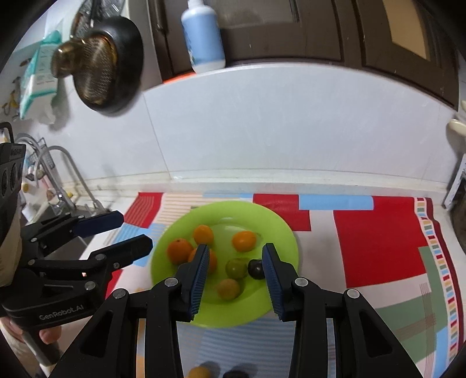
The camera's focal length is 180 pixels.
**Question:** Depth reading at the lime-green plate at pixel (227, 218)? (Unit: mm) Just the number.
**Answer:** 309

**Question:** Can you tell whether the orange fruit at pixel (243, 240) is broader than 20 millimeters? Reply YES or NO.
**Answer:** YES

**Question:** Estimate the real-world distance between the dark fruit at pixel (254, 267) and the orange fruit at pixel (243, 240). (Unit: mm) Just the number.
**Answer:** 46

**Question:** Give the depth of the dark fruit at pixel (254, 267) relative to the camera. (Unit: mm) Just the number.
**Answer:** 213

